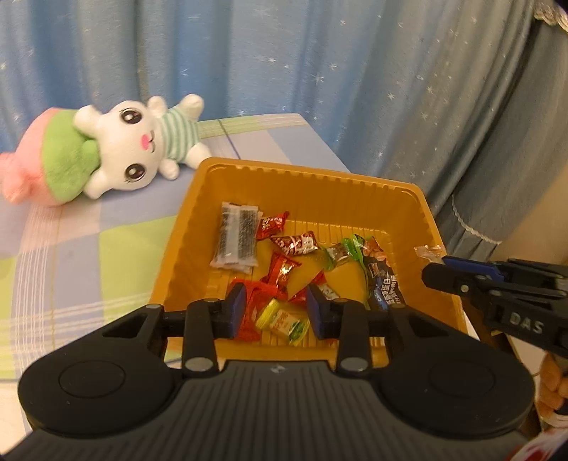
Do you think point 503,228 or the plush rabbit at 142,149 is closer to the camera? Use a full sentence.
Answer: Between the plush rabbit at 142,149 and point 503,228, the nearer to the camera turns out to be the plush rabbit at 142,149.
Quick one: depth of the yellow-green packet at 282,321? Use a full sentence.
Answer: The depth of the yellow-green packet at 282,321 is 23.6 cm.
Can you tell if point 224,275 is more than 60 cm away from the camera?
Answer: No
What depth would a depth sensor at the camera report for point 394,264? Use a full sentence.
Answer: From where the picture was taken, point 394,264 is about 30.6 cm away.
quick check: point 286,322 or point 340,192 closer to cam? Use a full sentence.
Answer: In the comparison between point 286,322 and point 340,192, the closer to the camera is point 286,322.
